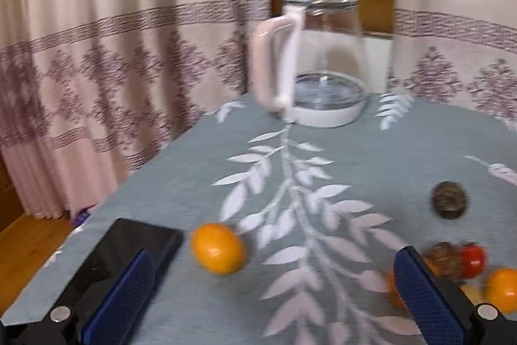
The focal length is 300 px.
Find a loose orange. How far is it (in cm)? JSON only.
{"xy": [218, 248], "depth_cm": 21.9}
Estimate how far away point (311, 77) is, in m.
0.41
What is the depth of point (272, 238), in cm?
26.1
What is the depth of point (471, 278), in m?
0.20
